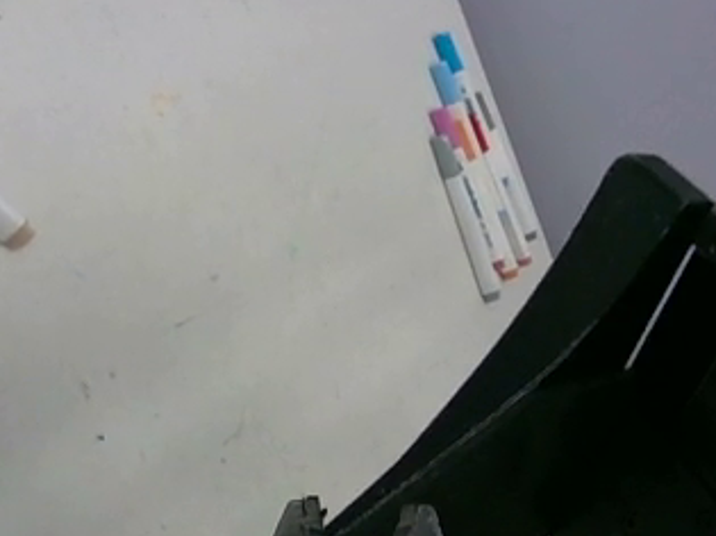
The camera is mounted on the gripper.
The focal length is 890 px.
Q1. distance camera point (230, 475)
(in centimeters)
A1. 41.3

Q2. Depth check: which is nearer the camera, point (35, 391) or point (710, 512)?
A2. point (710, 512)

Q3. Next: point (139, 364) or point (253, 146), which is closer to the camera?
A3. point (139, 364)

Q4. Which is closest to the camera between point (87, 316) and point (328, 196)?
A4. point (87, 316)

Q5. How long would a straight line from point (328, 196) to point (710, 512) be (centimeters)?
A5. 37.9

